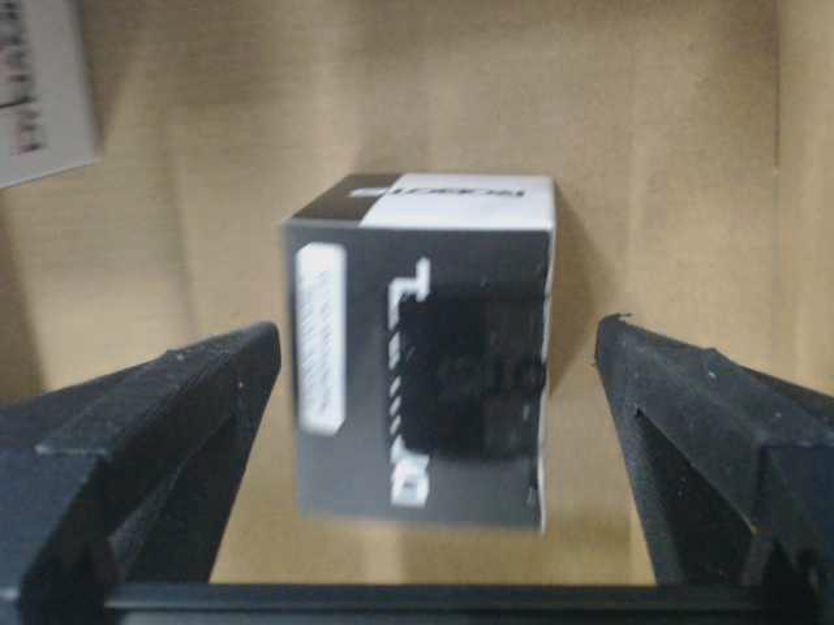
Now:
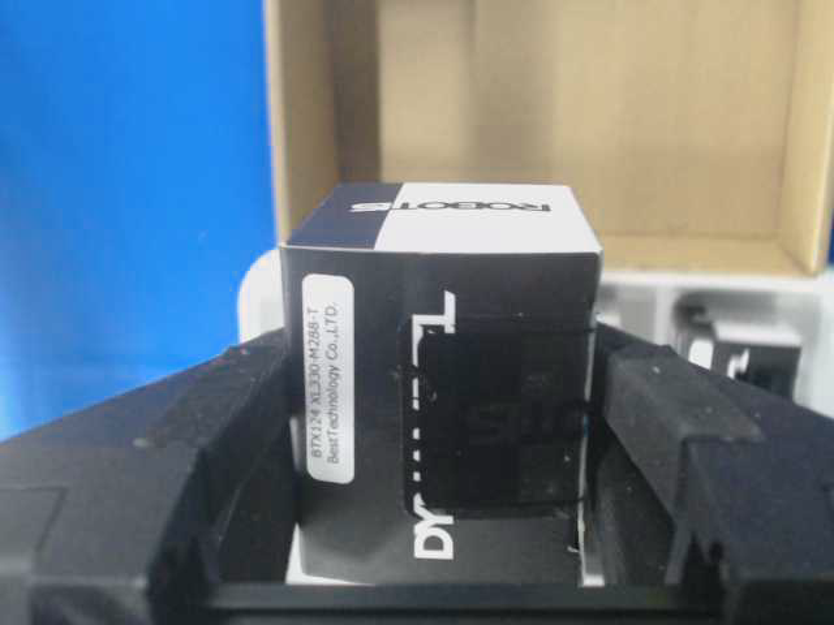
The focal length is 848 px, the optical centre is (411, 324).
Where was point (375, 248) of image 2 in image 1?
moved
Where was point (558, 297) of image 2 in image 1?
moved
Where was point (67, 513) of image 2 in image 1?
out of view
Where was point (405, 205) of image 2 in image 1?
moved
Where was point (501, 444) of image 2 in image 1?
moved
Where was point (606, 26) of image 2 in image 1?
hidden
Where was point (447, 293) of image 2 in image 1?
moved
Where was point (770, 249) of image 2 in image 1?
out of view
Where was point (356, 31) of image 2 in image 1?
out of view
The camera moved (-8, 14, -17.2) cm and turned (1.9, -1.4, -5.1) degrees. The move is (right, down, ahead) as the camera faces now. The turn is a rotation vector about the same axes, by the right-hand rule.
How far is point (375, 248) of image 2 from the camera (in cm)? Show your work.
Same point in image 1: it moved, so can't triangulate
Depth ≈ 12.3 cm
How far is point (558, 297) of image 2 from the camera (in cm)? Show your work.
Same point in image 1: it moved, so can't triangulate
Depth ≈ 12.1 cm
